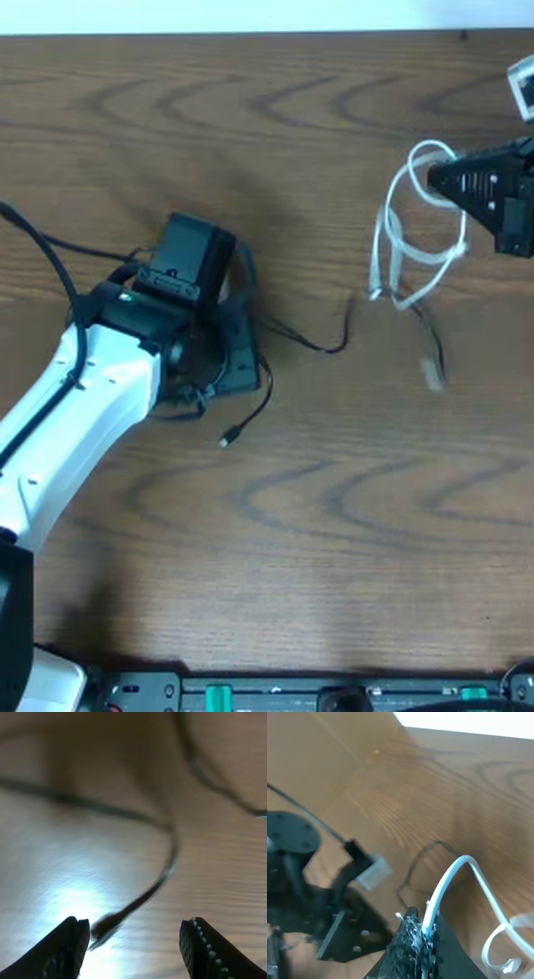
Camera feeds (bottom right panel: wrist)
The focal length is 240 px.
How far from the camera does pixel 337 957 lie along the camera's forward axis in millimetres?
284

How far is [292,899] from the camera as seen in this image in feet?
0.869

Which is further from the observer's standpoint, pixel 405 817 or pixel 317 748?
pixel 317 748

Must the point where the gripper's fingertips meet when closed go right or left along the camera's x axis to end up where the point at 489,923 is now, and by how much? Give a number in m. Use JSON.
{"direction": "right", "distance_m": 0.122}

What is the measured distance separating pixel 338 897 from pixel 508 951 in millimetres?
229

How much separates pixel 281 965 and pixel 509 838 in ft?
1.847

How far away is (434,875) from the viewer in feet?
1.471

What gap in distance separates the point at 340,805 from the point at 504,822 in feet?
2.004

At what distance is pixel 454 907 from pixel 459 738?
0.471 m

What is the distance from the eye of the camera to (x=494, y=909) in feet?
1.134

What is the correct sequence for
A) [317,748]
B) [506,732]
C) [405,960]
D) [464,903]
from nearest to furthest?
[405,960]
[464,903]
[506,732]
[317,748]

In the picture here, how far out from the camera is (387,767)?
80.6 cm

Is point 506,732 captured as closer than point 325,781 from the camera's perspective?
Yes

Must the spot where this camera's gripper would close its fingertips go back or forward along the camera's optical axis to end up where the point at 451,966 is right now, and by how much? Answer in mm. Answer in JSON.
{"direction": "back", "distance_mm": 37}

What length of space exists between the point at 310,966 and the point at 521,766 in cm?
60.1

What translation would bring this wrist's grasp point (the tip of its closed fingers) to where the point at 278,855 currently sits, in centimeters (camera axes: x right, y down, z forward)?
(-11.5, -2.6, 12.8)

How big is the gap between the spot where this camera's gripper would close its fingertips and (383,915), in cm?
39.4

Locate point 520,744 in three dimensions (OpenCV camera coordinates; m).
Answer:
(0.254, -0.215, 0.490)

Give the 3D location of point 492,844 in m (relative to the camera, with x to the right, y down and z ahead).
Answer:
(0.160, -0.002, 0.405)

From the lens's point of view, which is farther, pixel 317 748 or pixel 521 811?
pixel 317 748

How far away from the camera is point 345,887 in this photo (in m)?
0.303

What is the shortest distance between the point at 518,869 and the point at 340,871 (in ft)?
0.853

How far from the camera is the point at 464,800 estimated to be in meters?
0.505

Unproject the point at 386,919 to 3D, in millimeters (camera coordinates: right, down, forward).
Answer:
(-25, 141, 463)

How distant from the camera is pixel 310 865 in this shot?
30.15 inches

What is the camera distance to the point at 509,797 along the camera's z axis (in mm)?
437

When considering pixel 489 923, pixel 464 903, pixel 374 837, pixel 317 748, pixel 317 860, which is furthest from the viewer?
pixel 317 748
